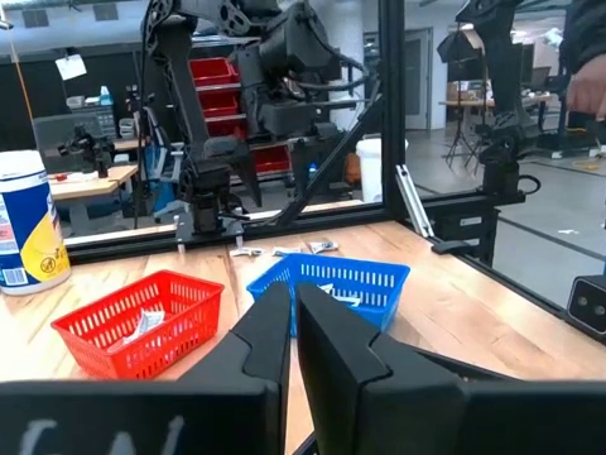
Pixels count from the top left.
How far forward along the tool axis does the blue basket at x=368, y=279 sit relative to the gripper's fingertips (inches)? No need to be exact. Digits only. 13
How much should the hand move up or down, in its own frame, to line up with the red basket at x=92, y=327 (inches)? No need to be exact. down: 8
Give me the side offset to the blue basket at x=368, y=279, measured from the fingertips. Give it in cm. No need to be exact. right: 12
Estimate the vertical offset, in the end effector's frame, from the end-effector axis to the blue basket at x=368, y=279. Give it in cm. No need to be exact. down: 16
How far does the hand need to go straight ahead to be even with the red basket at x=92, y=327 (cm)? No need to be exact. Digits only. 28
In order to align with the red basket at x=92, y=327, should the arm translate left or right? left
